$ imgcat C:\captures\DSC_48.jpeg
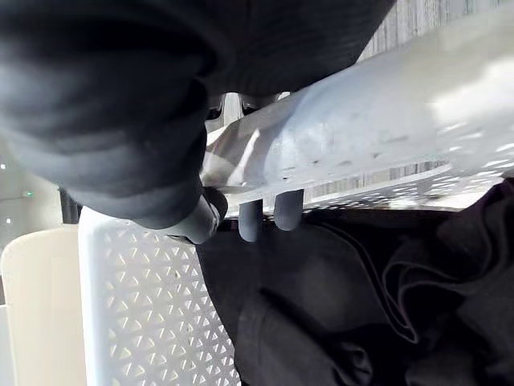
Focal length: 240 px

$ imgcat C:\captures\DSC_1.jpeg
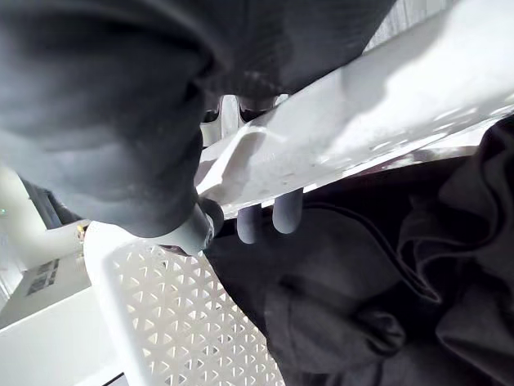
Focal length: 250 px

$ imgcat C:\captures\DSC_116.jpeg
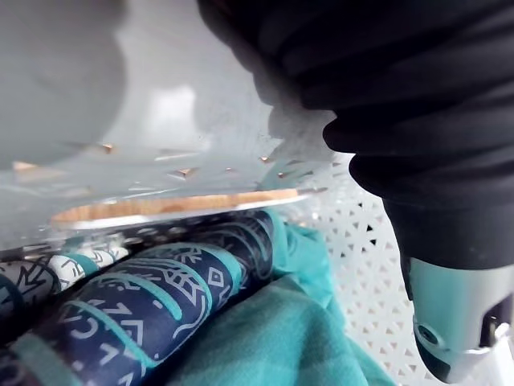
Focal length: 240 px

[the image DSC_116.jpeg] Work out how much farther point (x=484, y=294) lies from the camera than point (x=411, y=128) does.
42 millimetres.
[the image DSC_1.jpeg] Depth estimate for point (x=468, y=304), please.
142 millimetres.
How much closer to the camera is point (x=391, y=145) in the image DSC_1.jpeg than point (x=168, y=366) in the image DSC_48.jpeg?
88 millimetres.
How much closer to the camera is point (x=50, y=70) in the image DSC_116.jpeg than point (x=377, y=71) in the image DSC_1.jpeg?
35 millimetres.
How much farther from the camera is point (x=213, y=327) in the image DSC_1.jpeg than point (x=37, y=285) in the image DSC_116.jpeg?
102 millimetres.
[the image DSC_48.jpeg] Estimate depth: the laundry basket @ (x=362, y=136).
70 millimetres.
